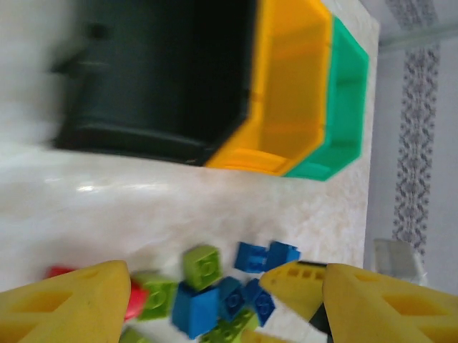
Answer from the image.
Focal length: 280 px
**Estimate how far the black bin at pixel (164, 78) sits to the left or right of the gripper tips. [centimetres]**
Left 5.4 cm

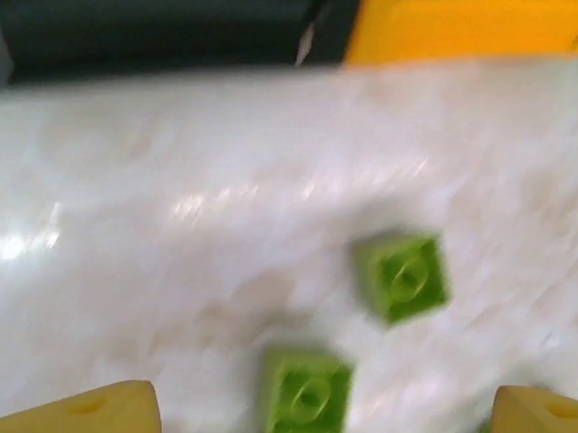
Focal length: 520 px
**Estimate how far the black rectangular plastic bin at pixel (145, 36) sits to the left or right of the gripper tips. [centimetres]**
Left 5.3 cm

